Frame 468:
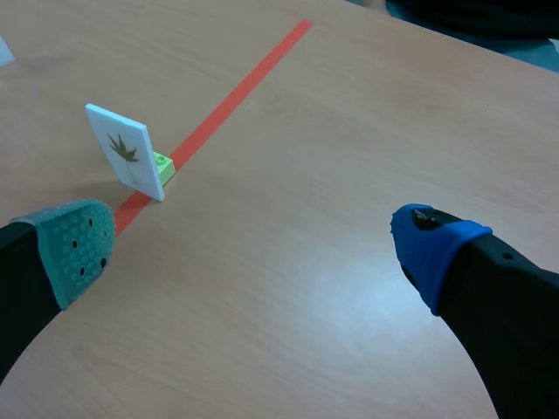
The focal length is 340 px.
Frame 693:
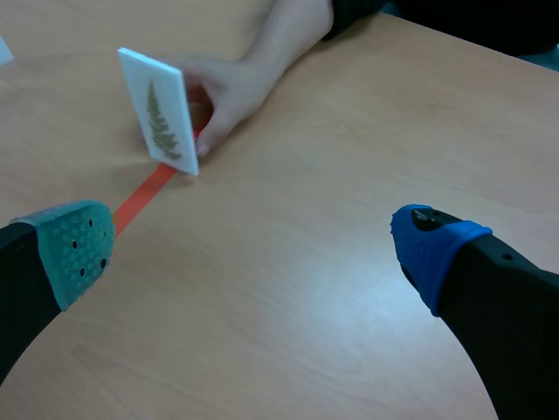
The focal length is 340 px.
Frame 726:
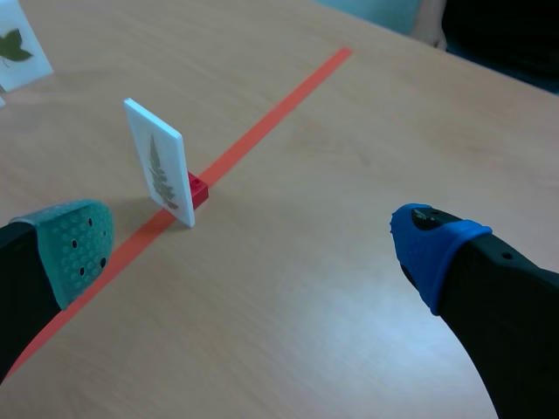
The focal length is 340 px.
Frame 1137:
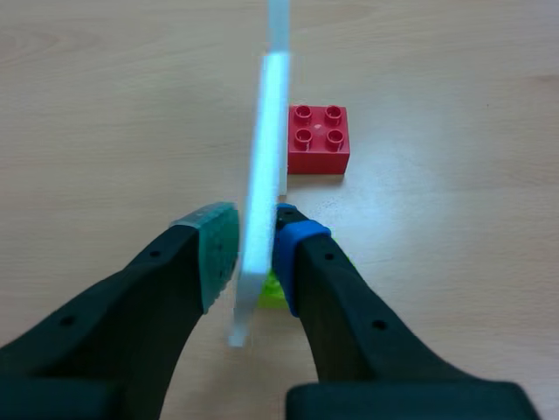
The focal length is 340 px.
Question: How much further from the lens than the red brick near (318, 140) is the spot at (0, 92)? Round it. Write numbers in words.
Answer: Six centimetres

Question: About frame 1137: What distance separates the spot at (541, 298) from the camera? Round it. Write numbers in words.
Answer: Sixteen centimetres

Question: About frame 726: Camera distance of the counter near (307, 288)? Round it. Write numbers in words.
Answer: Thirty centimetres

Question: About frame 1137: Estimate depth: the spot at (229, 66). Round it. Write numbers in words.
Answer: Twenty-four centimetres

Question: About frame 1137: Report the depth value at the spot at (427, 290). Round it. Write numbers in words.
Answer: Seventeen centimetres

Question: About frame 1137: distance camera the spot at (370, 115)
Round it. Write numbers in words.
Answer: Twenty-one centimetres

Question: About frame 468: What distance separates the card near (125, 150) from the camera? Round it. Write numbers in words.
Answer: Thirty centimetres

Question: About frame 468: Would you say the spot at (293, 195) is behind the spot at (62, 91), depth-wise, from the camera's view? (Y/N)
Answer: N

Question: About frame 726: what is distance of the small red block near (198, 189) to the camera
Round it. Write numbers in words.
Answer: Thirty-three centimetres

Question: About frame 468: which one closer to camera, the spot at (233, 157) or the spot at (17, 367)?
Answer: The spot at (17, 367)

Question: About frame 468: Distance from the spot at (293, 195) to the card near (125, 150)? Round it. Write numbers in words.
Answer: Sixteen centimetres

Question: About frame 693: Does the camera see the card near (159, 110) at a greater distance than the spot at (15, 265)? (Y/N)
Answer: Y

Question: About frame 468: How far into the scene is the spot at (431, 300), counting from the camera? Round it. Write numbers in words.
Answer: Ten centimetres

